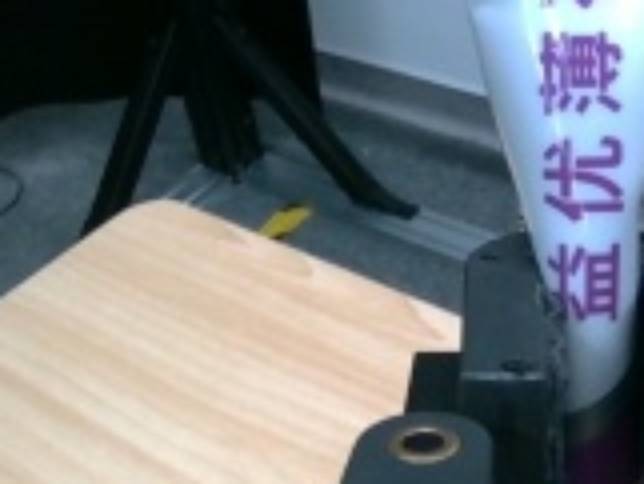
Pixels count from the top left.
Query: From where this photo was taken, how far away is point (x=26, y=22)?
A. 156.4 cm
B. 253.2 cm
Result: A
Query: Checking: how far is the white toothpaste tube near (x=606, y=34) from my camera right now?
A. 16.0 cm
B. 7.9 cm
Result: B
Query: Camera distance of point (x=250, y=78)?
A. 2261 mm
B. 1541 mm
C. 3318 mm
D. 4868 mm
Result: B
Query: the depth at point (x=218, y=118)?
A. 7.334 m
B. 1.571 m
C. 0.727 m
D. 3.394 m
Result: B
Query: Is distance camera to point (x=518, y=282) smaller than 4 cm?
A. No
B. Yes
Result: A
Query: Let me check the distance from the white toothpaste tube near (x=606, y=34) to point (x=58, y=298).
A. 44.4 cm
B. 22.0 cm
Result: A
